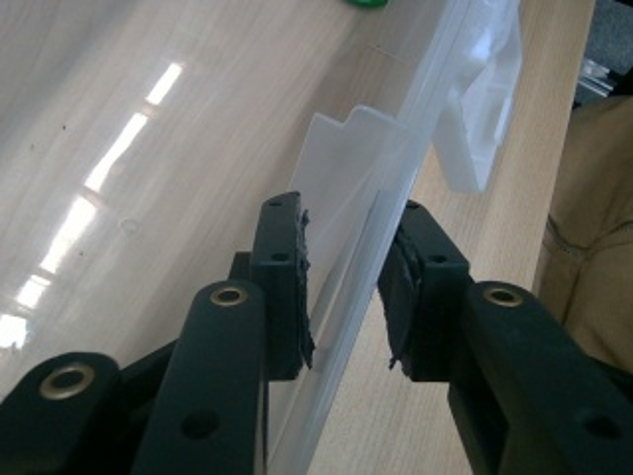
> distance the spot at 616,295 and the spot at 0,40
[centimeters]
29.5 cm.
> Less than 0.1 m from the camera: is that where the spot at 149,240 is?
Nope.
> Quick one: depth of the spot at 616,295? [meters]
0.193 m.
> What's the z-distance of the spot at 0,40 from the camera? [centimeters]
18.4 cm.
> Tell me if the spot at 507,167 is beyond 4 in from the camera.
Yep.
